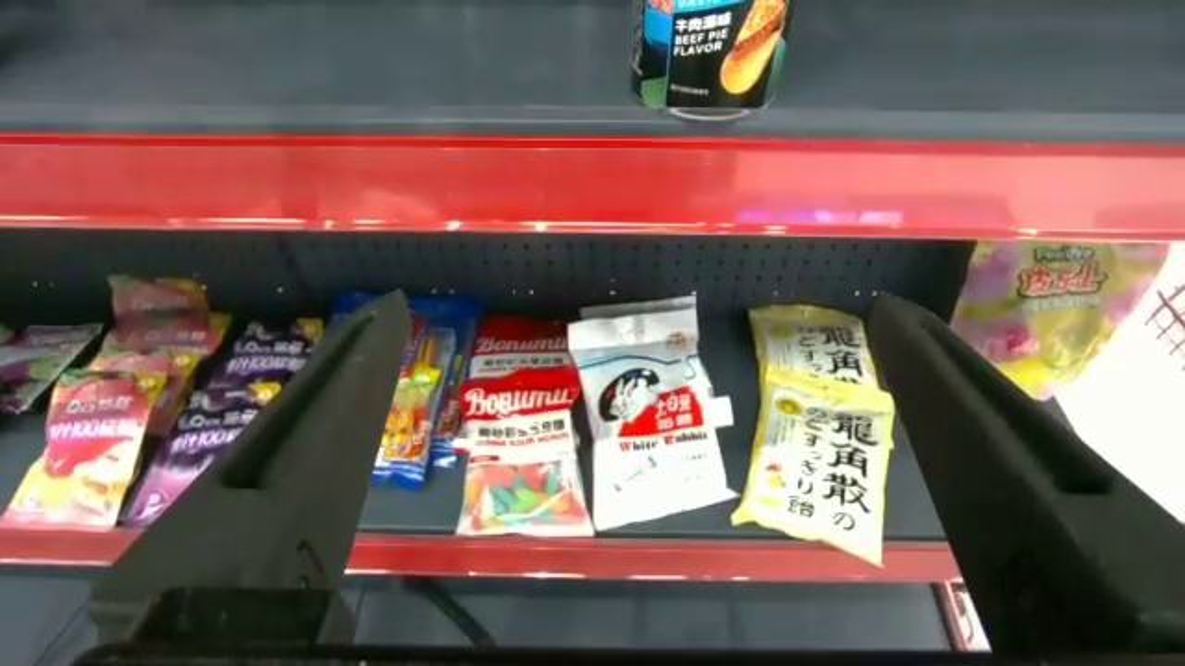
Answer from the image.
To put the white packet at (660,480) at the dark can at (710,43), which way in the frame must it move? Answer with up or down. Up.
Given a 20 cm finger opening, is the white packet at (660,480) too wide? No.
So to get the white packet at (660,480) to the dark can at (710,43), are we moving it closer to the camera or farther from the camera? Closer.
